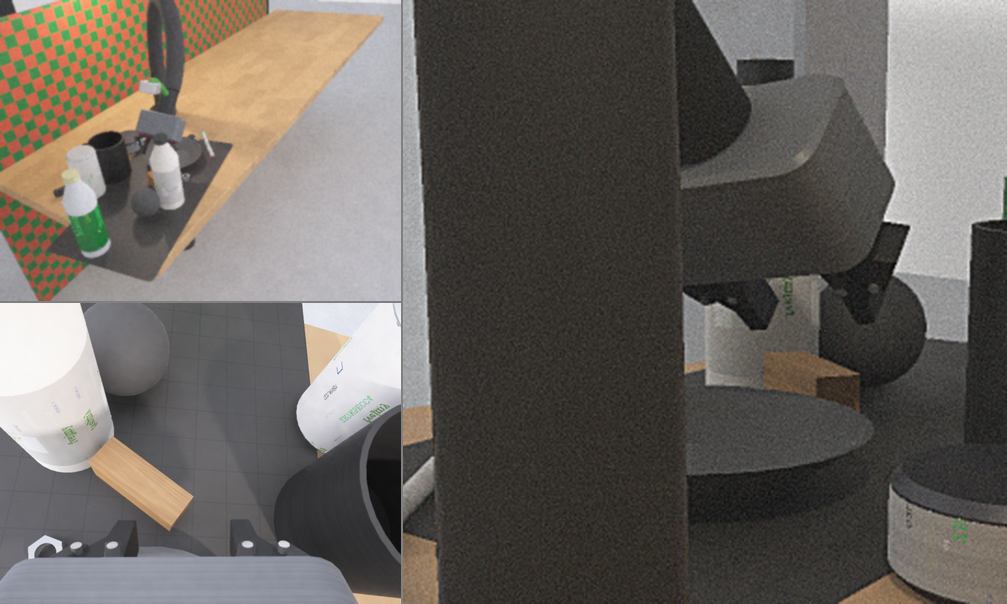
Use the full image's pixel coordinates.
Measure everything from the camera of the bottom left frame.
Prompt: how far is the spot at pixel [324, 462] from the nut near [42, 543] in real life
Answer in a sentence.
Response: The vector from the nut near [42, 543] to the spot at pixel [324, 462] has a length of 6.8 in.

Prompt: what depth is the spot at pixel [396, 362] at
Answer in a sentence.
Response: From where the picture was taken, the spot at pixel [396, 362] is about 6.3 in away.

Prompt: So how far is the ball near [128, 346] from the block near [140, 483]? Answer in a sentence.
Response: The ball near [128, 346] and the block near [140, 483] sit about 3.3 in from each other.

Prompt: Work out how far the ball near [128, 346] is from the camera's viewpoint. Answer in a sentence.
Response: The ball near [128, 346] has a depth from the camera of 7.7 in.

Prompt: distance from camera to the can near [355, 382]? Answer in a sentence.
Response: The can near [355, 382] has a depth from the camera of 7.4 in.

